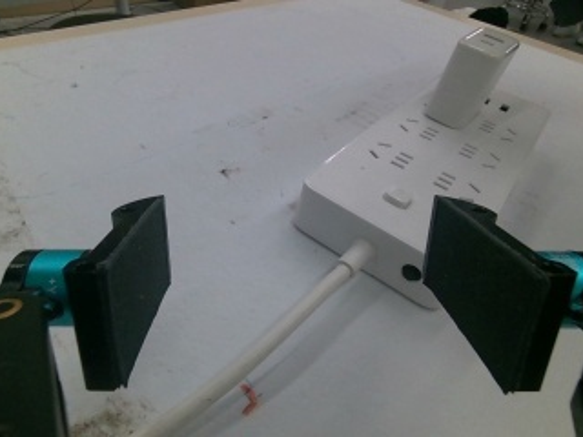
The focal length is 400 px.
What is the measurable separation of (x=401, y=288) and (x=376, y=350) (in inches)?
1.36

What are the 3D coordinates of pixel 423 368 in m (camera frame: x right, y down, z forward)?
(0.055, 0.063, 0.168)

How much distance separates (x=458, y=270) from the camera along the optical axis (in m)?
0.099

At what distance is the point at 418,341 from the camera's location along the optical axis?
17.8 centimetres

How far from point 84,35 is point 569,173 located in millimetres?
433

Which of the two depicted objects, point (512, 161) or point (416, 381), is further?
point (512, 161)

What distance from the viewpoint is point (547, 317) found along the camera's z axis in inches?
2.90

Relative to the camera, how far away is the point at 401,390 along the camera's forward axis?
160 millimetres

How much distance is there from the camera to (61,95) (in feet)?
0.920

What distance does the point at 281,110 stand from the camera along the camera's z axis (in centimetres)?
31.1

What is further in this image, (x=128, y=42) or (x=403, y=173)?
(x=128, y=42)

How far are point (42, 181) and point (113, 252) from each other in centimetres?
17.6

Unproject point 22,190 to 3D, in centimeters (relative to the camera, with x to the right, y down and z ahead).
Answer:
(-14.7, -1.5, 20.5)

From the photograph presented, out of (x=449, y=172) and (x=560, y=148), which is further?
(x=560, y=148)

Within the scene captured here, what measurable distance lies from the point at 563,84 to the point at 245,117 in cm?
36.2

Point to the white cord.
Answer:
(270,337)

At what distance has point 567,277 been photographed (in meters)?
0.072

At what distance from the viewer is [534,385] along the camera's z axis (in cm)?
7.8
